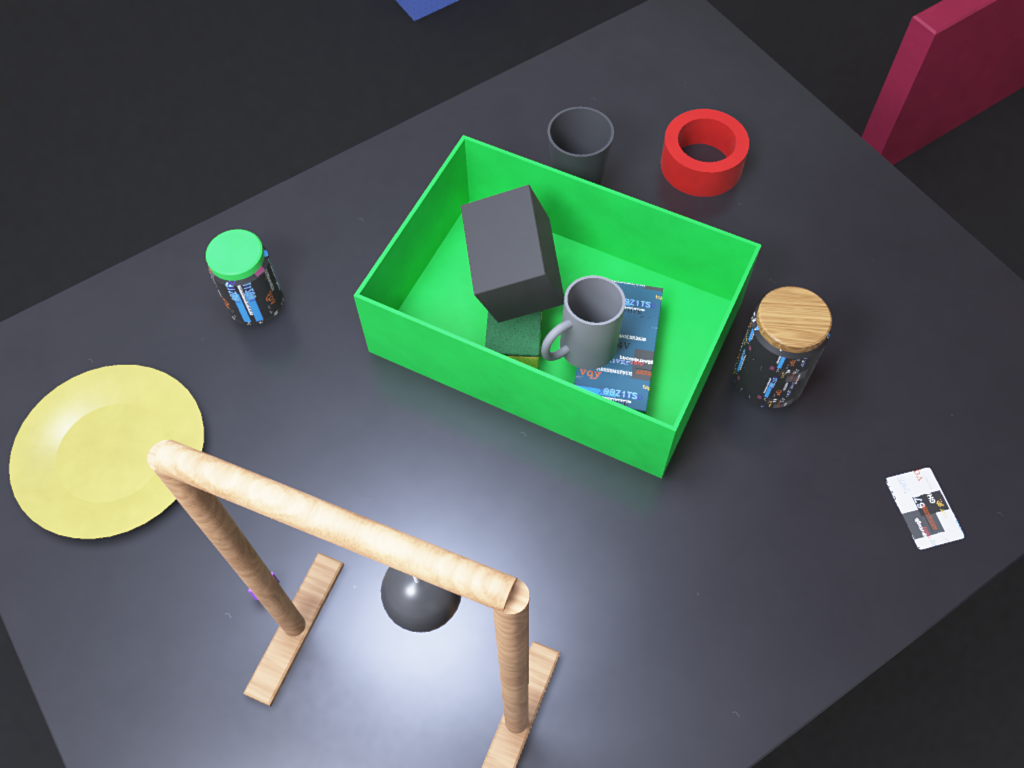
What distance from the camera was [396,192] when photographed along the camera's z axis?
1.315 meters

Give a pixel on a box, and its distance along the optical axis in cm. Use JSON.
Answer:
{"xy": [512, 254], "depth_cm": 108.7}

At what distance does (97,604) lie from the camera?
1.051m

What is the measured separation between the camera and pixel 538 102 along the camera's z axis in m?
1.390

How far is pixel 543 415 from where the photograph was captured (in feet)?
3.672

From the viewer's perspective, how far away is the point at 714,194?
1303 millimetres

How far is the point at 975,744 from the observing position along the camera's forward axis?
5.393 feet

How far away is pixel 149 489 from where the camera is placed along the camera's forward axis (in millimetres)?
1105

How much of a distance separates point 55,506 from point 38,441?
0.088 metres

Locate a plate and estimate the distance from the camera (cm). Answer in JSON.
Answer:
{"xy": [101, 450], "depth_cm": 113.3}

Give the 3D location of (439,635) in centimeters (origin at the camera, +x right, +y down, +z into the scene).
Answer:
(-7.5, 26.1, 103.0)

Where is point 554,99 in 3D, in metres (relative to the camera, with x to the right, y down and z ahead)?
(0.060, -0.400, 1.392)

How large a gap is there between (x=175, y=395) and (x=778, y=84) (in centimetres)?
91.8

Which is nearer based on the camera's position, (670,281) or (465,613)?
(465,613)

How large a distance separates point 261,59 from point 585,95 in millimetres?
1323

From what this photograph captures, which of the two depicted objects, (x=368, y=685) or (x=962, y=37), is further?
(x=962, y=37)

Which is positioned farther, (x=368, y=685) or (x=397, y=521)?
(x=397, y=521)

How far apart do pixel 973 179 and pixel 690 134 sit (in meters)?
1.202

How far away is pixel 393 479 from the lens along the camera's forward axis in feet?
3.660
